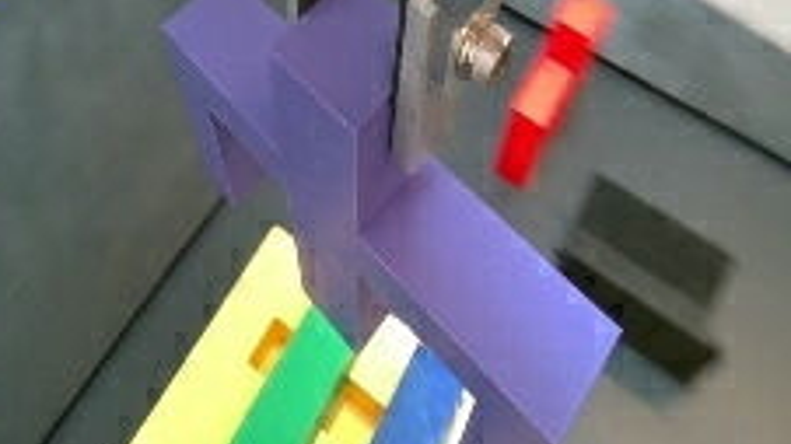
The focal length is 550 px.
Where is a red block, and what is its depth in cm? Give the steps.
Location: (582, 22)
Edge pixels: (527, 75), (570, 97)
Size in pixels = √((570 − 527)² + (97 − 75)²) = 48 px
Physical size ≈ 4.4 cm
Distance = focal length × physical size / size in pixels = 550 × 4.4 / 48 = 50.4 cm
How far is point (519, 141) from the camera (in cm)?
48.4
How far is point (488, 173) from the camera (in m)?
0.518
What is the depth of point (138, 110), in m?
0.446
